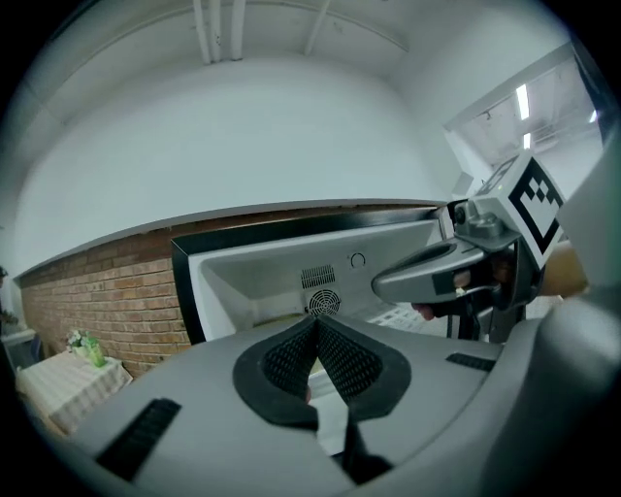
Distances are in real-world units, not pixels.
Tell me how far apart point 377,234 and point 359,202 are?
61.2cm

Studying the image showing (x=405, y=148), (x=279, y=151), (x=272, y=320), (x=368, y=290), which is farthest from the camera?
(x=405, y=148)

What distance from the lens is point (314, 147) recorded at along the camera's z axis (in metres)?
0.658

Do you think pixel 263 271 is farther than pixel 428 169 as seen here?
No

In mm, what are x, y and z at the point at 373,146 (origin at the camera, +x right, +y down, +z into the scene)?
(387, -640, 776)

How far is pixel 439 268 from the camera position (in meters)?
0.092

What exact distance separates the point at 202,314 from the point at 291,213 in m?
0.638

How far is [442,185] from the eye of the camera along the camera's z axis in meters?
0.987

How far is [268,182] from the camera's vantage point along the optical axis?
581 mm

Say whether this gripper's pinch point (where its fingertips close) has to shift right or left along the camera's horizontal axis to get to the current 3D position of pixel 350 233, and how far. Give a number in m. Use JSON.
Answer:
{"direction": "right", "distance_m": 0.040}

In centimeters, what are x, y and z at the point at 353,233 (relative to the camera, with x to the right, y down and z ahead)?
(5.2, -1.7, 17.7)

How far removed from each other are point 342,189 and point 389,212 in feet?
1.771

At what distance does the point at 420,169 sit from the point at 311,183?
37.08 inches

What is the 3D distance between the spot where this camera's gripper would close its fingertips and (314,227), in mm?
93

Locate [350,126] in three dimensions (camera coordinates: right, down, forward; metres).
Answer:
(0.243, -0.753, 0.744)

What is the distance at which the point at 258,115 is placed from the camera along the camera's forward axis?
589 mm

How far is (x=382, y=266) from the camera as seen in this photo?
0.382 m

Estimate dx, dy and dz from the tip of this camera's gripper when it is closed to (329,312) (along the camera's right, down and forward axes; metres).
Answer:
(0.038, 0.116, 0.250)

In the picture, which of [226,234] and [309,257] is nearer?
[226,234]

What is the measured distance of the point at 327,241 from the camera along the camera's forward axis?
0.172 meters

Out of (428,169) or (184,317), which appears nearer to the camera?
(184,317)

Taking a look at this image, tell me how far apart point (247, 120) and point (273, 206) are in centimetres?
49.4

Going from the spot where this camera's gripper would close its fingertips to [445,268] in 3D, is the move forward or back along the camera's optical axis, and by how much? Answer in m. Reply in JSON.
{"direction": "back", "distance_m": 0.022}

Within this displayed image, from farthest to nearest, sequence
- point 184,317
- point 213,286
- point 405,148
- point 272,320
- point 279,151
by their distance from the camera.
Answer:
point 405,148 > point 279,151 > point 272,320 > point 213,286 > point 184,317

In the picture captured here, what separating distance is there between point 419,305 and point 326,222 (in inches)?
5.59

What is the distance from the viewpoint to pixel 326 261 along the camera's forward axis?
0.384m

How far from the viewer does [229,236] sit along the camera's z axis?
14.1 centimetres
